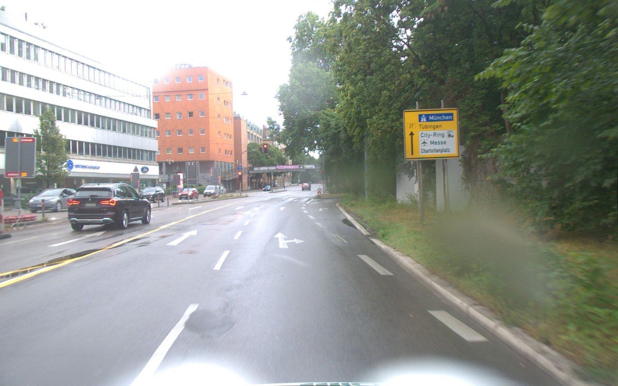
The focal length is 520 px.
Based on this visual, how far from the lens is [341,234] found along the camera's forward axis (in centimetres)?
1814

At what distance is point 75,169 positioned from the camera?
61.4m

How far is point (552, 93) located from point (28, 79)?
6305 centimetres

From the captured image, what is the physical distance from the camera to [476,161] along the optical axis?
17.6 m

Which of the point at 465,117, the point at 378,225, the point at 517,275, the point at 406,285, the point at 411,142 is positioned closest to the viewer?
the point at 517,275

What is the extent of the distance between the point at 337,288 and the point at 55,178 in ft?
168

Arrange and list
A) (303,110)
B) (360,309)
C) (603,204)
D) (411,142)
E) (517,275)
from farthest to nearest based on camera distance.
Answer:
(303,110), (411,142), (603,204), (360,309), (517,275)

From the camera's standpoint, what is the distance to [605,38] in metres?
7.34

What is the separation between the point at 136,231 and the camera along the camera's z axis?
58.3 feet

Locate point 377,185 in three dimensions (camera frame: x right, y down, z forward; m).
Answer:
(5.09, -0.31, 41.57)

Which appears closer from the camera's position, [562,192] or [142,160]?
[562,192]

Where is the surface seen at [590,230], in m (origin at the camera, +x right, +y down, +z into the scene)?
(6.05, 0.86, 11.38)

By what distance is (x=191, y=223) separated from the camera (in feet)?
71.2

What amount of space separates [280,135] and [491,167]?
2396 inches

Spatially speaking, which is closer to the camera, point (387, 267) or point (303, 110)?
point (387, 267)

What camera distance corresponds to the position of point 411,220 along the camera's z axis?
18301 millimetres

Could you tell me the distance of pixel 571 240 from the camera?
11002 mm

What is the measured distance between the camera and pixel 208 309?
661cm

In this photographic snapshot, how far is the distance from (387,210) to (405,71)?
7.68 meters

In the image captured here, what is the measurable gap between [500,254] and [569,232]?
205 inches

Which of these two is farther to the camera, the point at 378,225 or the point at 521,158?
the point at 378,225

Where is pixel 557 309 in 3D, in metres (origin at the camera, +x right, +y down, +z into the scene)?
(2.40, 1.13, 5.14)

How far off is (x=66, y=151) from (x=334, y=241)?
47.2 m
